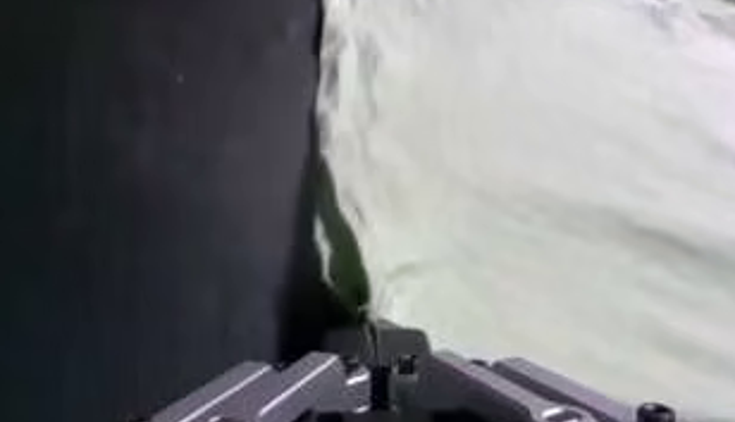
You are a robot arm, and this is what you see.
the point at (x=669, y=325) distance to camera: 30.0cm.
distance between the point at (x=669, y=325) and the point at (x=528, y=234): 6.1cm.
camera depth of the point at (x=678, y=382): 28.5cm.
the point at (x=678, y=382) → the point at (x=452, y=5) length: 27.8cm.
more remote of the point at (x=528, y=234) and the point at (x=452, y=5): The point at (x=452, y=5).
the point at (x=485, y=356) z distance from camera: 26.8cm.
camera depth of the point at (x=251, y=187): 29.8cm.
